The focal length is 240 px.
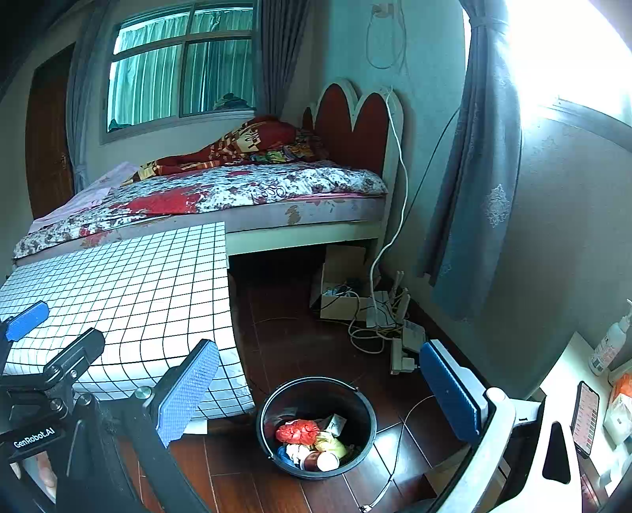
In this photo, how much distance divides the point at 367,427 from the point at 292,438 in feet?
0.578

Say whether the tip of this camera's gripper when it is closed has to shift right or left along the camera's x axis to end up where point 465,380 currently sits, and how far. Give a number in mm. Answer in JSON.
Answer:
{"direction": "right", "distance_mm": 55}

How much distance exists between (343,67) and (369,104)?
0.582 m

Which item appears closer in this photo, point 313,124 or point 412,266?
point 412,266

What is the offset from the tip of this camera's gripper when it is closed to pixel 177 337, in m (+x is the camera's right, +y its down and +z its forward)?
(-0.224, 0.067, 0.204)

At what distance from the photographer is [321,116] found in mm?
1506

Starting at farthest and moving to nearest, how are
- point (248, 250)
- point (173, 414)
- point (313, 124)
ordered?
point (313, 124), point (248, 250), point (173, 414)

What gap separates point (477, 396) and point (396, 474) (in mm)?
680

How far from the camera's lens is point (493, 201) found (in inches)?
17.27

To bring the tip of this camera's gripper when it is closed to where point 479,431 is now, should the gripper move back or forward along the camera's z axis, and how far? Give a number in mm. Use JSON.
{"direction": "back", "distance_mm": 75}

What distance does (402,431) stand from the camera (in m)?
0.593

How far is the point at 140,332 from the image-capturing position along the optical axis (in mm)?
330

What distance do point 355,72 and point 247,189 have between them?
1058mm

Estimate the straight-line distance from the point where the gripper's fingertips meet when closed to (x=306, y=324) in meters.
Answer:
0.872

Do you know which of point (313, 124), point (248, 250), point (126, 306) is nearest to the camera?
point (126, 306)

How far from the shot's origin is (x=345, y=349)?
880mm

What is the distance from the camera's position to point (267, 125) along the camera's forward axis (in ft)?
4.881

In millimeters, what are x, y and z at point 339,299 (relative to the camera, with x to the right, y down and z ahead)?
(85, 107, 958)

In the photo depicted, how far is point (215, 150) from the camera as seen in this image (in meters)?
1.527

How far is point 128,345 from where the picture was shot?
0.302m

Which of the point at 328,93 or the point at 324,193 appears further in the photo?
the point at 328,93

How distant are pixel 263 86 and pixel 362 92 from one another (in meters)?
1.079

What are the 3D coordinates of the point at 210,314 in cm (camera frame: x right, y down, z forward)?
(-18.4, 7.3, 38.5)

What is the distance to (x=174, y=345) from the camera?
0.320m

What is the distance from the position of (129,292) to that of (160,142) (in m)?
1.937

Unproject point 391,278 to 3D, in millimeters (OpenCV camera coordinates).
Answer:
(362, 32, 1155)

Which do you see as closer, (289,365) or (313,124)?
(289,365)
